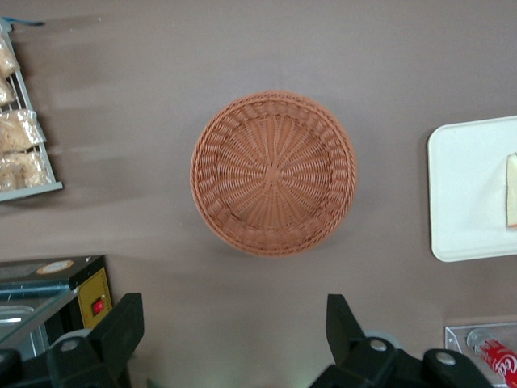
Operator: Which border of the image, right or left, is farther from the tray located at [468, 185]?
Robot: left
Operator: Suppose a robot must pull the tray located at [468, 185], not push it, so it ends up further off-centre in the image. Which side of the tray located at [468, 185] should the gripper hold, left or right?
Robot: right
